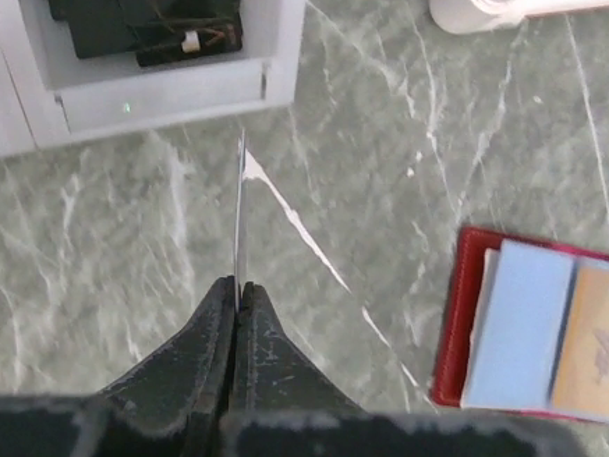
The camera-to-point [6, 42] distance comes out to 217 mm.
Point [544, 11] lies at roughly 340 mm from the camera.
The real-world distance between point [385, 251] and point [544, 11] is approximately 160 mm.
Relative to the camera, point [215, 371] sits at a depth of 88 mm.
